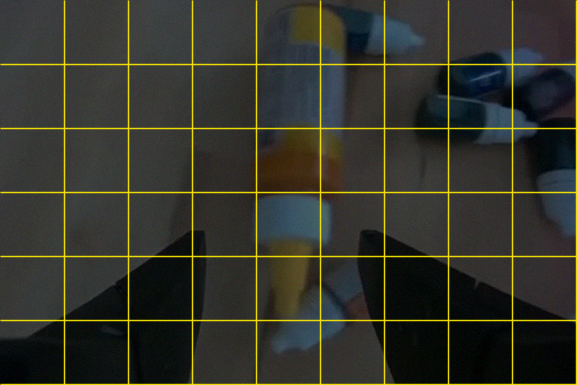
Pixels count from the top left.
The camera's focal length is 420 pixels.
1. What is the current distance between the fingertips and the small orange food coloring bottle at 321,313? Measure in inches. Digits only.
1.8
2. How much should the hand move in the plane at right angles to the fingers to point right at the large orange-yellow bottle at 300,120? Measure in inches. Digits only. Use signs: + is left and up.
(-0.3, 1.0)
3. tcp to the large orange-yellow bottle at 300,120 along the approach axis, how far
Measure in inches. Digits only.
2.1
